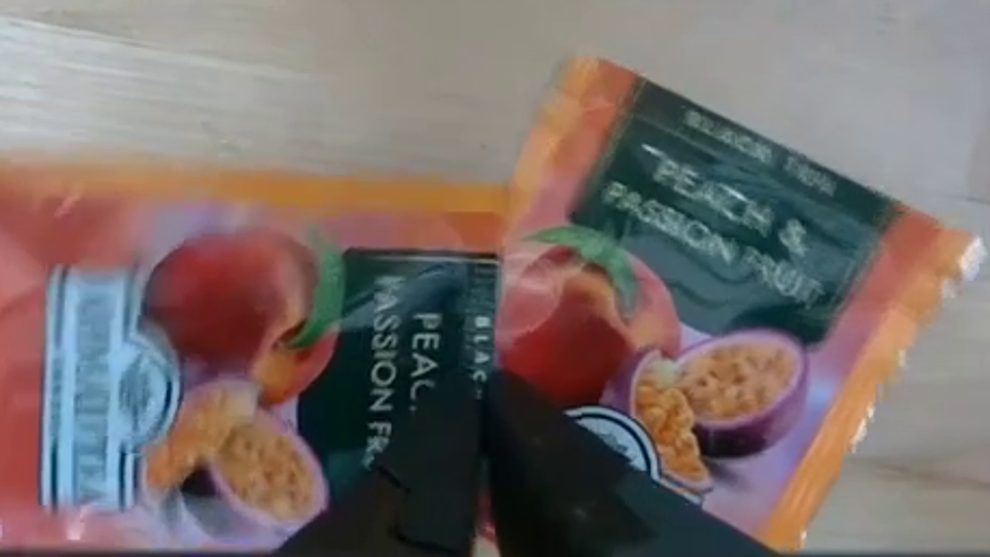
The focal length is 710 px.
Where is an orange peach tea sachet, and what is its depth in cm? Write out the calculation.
Location: (725, 281)
Endpoints: (513, 211), (877, 393)
Span in the image = √((877 - 513)² + (393 - 211)²) = 407 px
True span ≈ 5.6 cm
Depth = focal length · true span / span in the image = 710 · 5.6 / 407 = 9.8 cm
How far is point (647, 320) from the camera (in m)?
0.097
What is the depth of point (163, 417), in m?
0.097
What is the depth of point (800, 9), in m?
0.092
